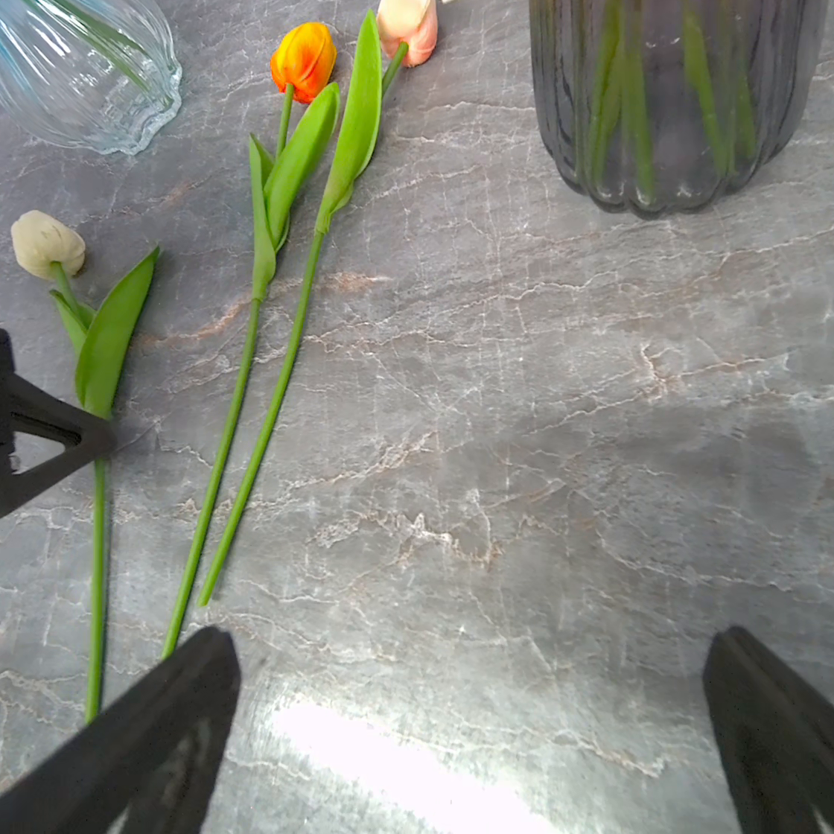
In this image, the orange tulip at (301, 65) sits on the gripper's left.
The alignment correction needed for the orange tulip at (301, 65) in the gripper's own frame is 0.10 m left and 0.11 m up.
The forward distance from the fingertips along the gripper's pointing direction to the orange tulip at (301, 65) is 0.27 m.
